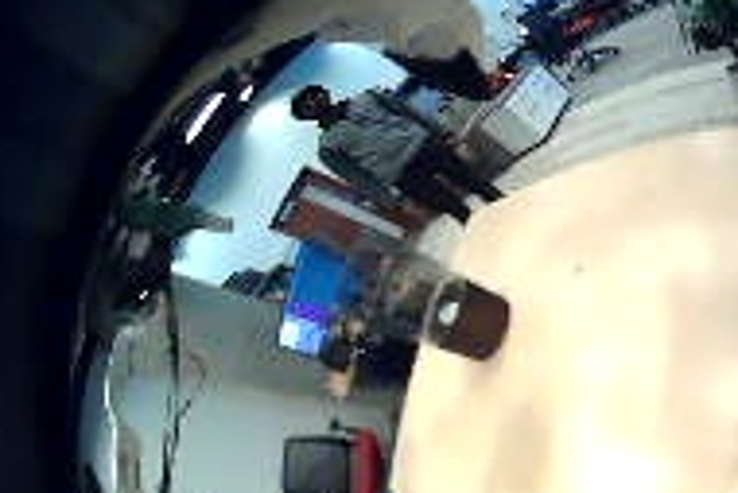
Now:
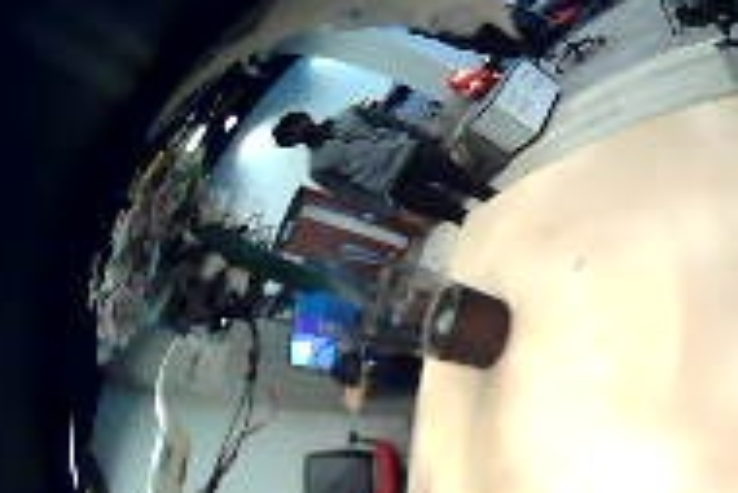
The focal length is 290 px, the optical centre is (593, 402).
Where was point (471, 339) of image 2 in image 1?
[473, 333]
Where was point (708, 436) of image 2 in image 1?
[689, 450]
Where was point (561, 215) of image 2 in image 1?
[564, 224]
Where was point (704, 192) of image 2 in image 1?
[704, 216]
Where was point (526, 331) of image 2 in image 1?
[524, 330]
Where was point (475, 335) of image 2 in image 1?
[477, 329]
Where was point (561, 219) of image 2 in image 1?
[564, 228]
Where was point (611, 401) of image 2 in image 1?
[599, 410]
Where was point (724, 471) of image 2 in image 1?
[701, 483]
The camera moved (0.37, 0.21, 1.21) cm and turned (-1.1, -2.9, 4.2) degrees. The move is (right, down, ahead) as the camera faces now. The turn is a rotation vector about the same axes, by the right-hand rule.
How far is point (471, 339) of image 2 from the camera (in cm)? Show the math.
Same point in image 1: (473, 333)
Lens distortion: too large to triangulate
Estimated depth ≈ 37.4 cm
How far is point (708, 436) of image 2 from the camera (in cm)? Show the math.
Same point in image 1: (689, 450)
Lens distortion: small
Corrected for the turn = (689, 450) rotated by (1.1, 2.9, -4.2) degrees = (708, 437)
Disparity in y = 437 - 436 = 1 px, too small to triangulate
Estimated depth ≈ 21.9 cm
